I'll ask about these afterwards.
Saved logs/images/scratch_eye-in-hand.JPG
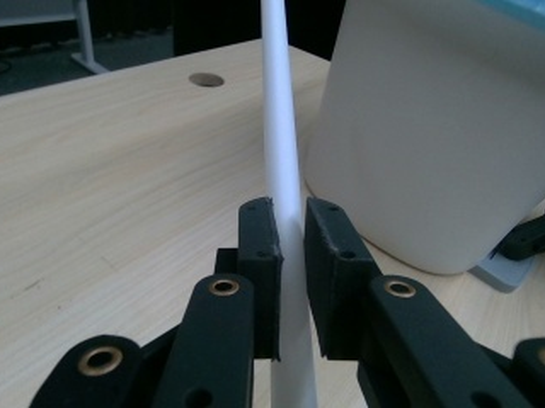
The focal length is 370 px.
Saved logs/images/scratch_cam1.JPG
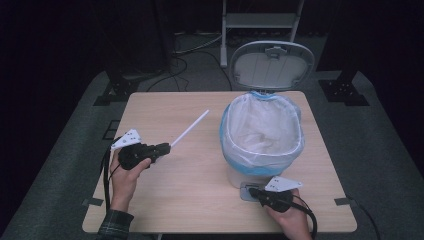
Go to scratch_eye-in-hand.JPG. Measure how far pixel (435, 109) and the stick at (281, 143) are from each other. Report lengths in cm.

16cm

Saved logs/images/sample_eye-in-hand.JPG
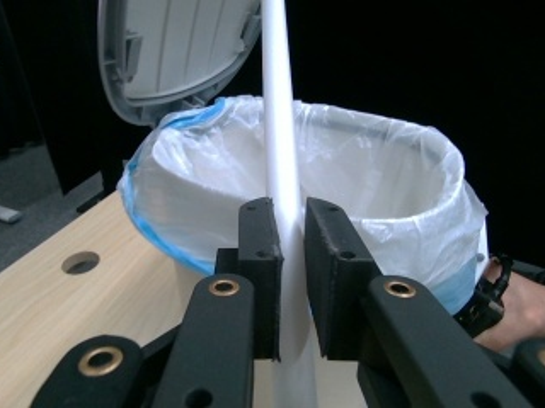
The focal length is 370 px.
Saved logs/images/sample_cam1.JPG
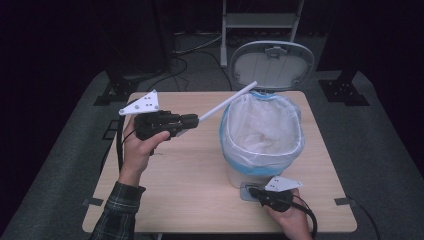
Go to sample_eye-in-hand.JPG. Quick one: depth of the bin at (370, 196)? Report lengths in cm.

33cm

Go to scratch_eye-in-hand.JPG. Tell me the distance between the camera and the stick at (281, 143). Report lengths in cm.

12cm

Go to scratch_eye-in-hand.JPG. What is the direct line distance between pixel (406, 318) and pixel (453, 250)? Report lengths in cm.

25cm

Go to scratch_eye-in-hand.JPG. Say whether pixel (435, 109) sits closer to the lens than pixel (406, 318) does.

No

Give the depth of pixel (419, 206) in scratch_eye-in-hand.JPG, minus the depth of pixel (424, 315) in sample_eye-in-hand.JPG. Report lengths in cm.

21cm

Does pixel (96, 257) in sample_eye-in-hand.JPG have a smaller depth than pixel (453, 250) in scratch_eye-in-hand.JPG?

No

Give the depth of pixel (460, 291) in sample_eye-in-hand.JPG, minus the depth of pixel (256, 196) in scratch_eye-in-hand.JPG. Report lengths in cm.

-13cm

